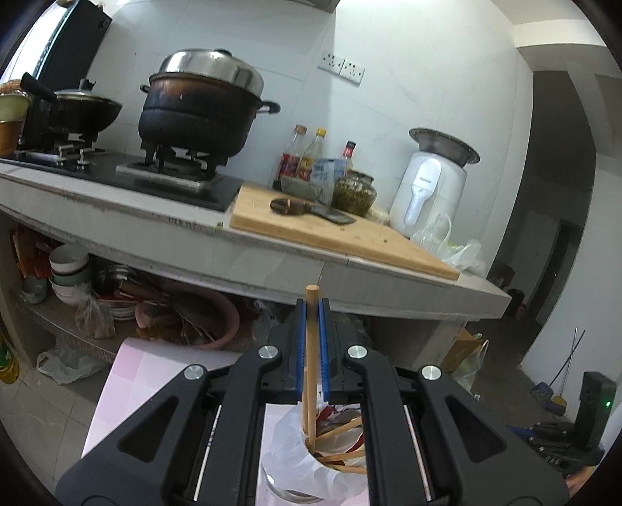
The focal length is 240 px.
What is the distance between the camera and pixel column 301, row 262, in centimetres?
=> Approx. 31 cm
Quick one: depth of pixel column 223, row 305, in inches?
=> Approx. 25 in
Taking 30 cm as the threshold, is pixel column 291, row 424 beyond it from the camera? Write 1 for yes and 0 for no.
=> 0
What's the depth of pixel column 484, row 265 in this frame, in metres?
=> Approx. 0.59 m
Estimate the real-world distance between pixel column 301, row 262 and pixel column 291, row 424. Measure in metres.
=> Approx. 0.20 m
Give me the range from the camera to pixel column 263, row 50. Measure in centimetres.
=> Approx. 62 cm
